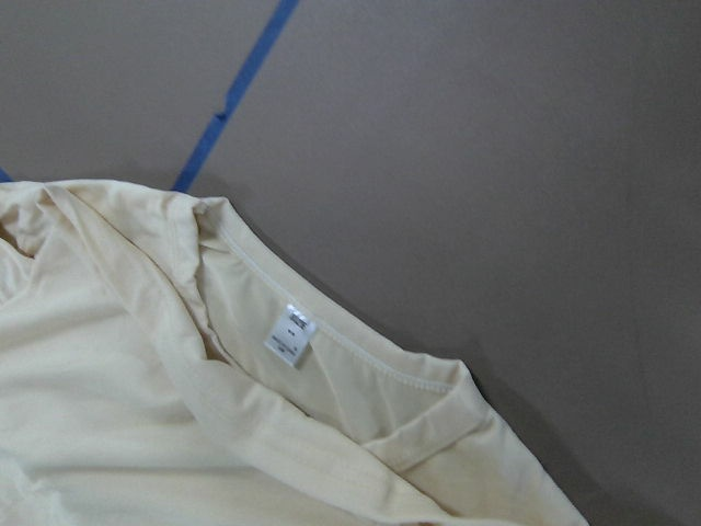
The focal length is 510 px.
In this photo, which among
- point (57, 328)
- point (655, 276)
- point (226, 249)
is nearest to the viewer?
point (655, 276)

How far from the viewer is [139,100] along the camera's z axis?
0.296 m

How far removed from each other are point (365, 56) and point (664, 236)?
0.153m

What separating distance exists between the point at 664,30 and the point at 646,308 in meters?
0.109

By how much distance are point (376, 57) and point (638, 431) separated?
0.199 m

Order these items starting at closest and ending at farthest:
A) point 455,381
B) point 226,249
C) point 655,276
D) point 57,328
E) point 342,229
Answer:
point 655,276, point 455,381, point 342,229, point 226,249, point 57,328

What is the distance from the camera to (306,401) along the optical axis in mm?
260

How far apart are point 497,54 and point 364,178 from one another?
0.080 metres

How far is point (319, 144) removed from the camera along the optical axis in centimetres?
25.3

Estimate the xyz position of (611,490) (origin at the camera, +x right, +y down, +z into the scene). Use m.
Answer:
(0.108, 0.095, 0.209)

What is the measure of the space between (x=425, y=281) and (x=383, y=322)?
2.9 centimetres

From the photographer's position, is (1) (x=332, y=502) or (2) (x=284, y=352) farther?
(2) (x=284, y=352)

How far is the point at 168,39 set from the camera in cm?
28.6

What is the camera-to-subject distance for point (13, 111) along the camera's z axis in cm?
33.8

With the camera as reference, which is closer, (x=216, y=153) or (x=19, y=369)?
(x=216, y=153)

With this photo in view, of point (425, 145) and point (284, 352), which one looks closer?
point (425, 145)

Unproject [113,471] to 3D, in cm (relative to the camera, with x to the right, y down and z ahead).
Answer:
(-14.9, 13.1, 31.5)

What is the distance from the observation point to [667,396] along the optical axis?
0.658 feet

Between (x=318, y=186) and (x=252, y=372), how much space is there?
0.105 meters

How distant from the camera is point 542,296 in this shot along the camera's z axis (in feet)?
0.711

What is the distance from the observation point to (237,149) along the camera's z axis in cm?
27.2

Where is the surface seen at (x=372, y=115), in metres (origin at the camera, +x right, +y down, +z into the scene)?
(0.010, -0.070, 0.242)

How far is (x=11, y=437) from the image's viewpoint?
1.085 ft
